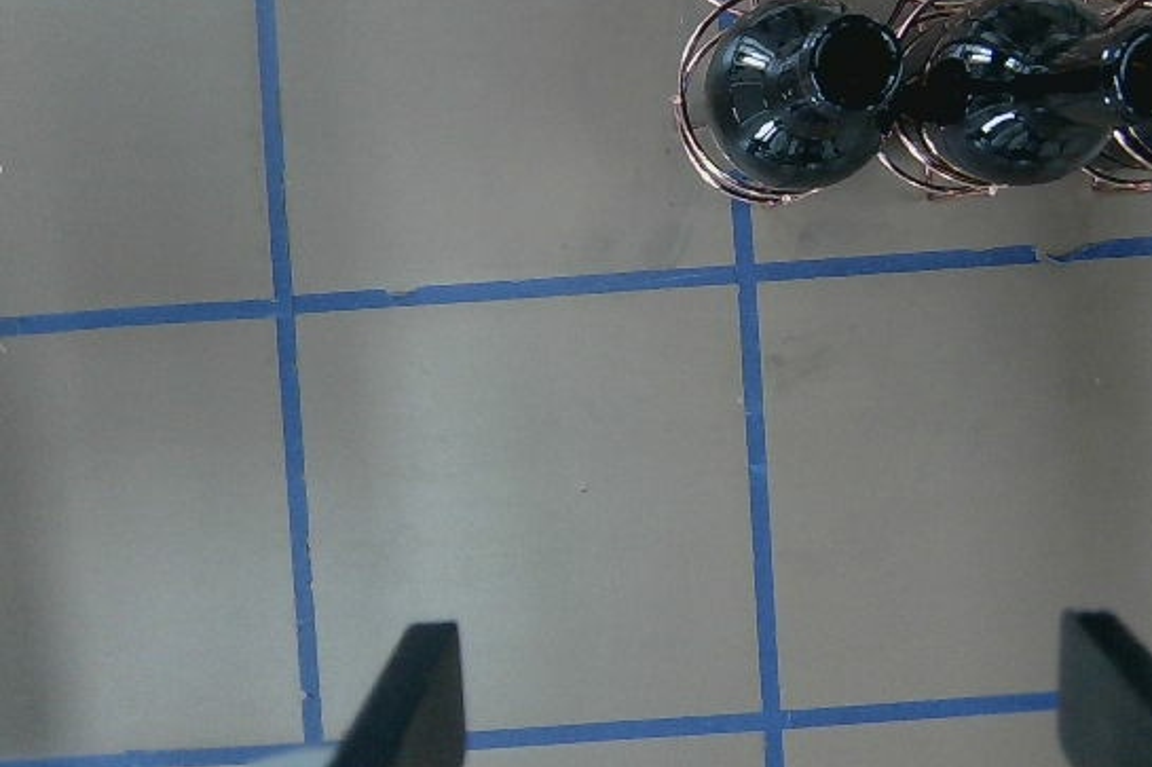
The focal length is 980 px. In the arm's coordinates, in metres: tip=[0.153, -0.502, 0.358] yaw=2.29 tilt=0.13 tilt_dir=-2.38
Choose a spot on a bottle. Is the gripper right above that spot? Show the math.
Bottle: at (806, 75)
Going straight down, the gripper lands at: (711, 413)
Offset right in the image ≈ 0.022 m
Offset up in the image ≈ 0.118 m
Image right, in the arm's axes = (cos(yaw), sin(yaw)) = (cos(2.29), sin(2.29)) = (-0.659, 0.752)
Image up, in the arm's axes = (-sin(yaw), cos(yaw)) = (-0.752, -0.659)
Move = offset right × image right + offset up × image up = 0.022 × (-0.659, 0.752) + 0.118 × (-0.752, -0.659) = (-0.103, -0.061) m
New position = tip + move = (0.153, -0.502) + (-0.103, -0.061) = (0.050, -0.563) m
Distance to move = √((-0.103)² + (-0.061)²) = 0.120 m
Lined up (within 0.02 m)? 0.120 ≥ 0.02, so no
